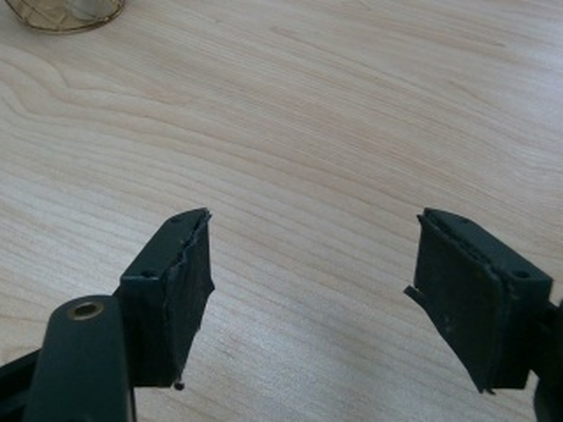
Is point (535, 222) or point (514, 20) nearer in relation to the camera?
point (535, 222)

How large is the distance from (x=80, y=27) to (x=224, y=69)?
0.323 ft

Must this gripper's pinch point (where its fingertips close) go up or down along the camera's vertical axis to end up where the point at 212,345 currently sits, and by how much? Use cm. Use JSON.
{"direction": "down", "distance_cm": 4.1}

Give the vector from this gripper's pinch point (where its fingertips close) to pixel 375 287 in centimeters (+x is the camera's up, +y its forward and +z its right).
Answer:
(-2.3, 3.6, 2.8)

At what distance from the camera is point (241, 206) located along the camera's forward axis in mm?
168

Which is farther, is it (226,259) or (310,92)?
(310,92)

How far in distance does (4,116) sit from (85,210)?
8.0 centimetres

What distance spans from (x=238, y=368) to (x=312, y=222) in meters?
0.066

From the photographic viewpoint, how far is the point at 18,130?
18.8 centimetres

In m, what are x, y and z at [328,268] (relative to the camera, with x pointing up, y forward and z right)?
(-0.023, 0.153, 0.019)

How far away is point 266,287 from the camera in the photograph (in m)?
0.147

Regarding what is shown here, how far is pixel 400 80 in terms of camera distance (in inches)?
8.76

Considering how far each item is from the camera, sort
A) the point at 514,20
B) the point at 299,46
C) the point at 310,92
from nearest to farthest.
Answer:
the point at 310,92, the point at 299,46, the point at 514,20

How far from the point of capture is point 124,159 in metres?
0.181

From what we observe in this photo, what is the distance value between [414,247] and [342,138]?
0.067m

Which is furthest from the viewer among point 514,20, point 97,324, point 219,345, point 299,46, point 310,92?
point 514,20

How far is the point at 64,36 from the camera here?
0.770 ft

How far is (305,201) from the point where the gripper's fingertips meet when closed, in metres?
0.059

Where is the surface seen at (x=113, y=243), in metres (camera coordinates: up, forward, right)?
(-0.013, 0.155, -0.068)

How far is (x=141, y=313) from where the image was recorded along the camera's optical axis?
0.225 feet

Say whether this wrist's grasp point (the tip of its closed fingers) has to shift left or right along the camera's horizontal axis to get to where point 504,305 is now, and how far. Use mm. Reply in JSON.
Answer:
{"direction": "right", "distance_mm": 31}

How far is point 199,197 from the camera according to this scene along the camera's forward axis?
6.68 inches

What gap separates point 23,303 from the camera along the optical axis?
0.140 meters

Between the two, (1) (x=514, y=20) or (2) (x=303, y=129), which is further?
(1) (x=514, y=20)

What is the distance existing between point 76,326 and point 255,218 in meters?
0.106

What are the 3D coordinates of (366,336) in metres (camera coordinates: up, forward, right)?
(-0.045, 0.138, 0.031)

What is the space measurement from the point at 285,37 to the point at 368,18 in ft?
0.207
